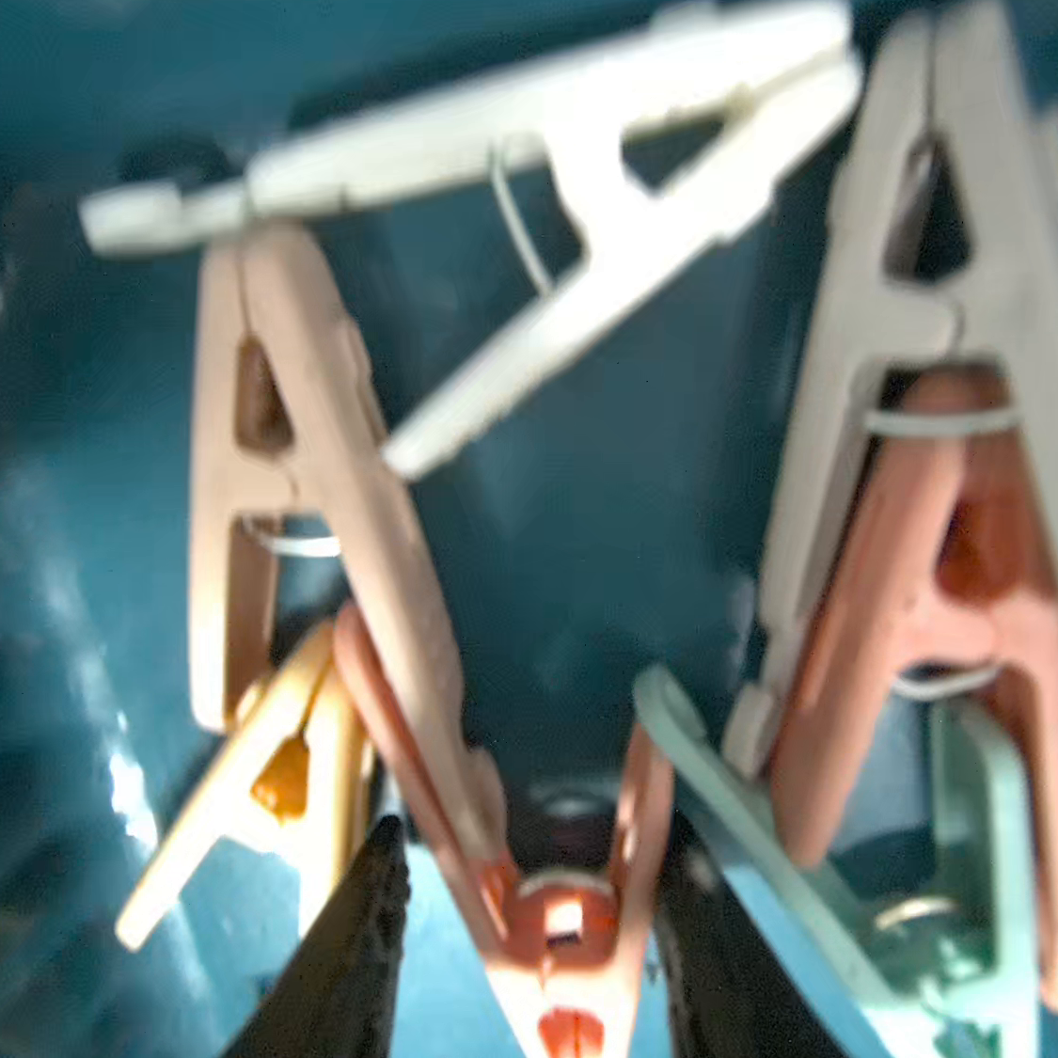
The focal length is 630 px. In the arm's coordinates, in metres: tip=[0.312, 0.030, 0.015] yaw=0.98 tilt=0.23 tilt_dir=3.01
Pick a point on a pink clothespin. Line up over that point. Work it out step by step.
Pink clothespin: at (558, 918)
Going straight down, the gripper lands at: (516, 852)
Offset right in the image ≈ 0.006 m
Offset up in the image ≈ -0.006 m
Image right, in the arm's axes = (cos(yaw), sin(yaw)) = (cos(0.98), sin(0.98)) = (0.557, 0.830)
Image up, in the arm's axes = (-sin(yaw), cos(yaw)) = (-0.830, 0.557)
Move = offset right × image right + offset up × image up = 0.006 × (0.557, 0.830) + (-0.006) × (-0.830, 0.557) = (0.008, 0.002) m
Goal = tip + move = (0.312, 0.030) + (0.008, 0.002) = (0.320, 0.032) m
Distance to move = √(0.008² + 0.002²) = 0.008 m
Lined up to begin with (within 0.02 m)? 0.008 < 0.02, so yes
